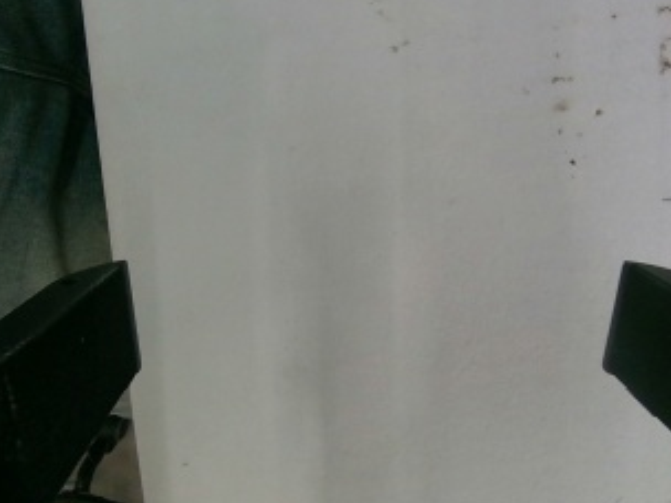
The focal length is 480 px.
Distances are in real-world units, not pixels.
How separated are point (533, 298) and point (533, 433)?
2.20 inches

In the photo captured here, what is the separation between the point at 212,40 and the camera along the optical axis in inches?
7.26

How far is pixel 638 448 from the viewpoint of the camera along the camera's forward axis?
19.9cm

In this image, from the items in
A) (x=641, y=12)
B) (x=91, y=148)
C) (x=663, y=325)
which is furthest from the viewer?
(x=91, y=148)

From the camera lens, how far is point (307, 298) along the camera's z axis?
193 millimetres

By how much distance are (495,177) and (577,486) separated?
0.132 metres

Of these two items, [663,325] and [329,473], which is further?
[329,473]

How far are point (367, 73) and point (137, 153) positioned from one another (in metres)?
0.095

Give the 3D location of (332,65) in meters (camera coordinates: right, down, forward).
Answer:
(-0.001, -0.072, 0.185)

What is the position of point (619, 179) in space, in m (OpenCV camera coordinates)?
(0.112, -0.028, 0.190)

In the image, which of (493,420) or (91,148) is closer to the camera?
(493,420)

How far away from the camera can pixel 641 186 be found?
0.623 feet

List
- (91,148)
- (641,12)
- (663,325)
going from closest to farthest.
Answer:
(663,325), (641,12), (91,148)

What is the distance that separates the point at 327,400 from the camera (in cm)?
19.6

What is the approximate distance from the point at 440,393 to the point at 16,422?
0.536ft

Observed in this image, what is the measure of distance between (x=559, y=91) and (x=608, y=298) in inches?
3.33

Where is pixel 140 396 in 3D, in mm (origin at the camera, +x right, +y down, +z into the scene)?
(-80, 60, 196)

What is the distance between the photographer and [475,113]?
18.7 cm

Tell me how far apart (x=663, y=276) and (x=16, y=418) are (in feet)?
0.338

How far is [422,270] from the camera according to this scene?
19.2cm

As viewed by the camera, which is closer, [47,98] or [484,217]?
[484,217]

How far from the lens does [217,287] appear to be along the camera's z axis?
192 mm

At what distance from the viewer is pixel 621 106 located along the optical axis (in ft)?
0.615
